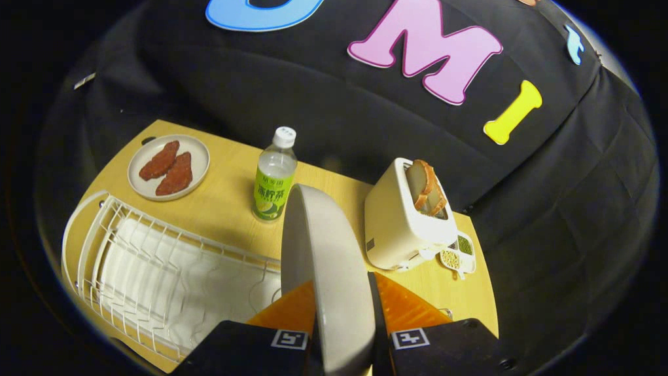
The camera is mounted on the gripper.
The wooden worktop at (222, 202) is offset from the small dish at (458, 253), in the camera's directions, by 53.1 centimeters left, 16.4 centimeters up and 13.6 centimeters back.
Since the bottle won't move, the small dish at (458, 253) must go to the left in the image to meet it.
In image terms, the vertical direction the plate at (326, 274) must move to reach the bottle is up.
